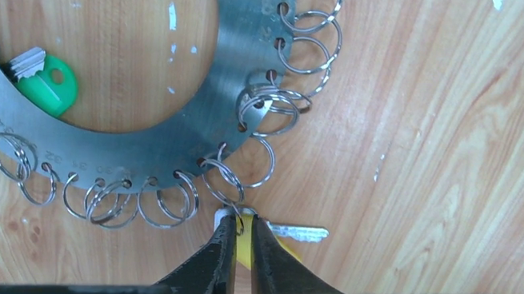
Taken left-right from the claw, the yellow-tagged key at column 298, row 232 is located 2.5 cm right.
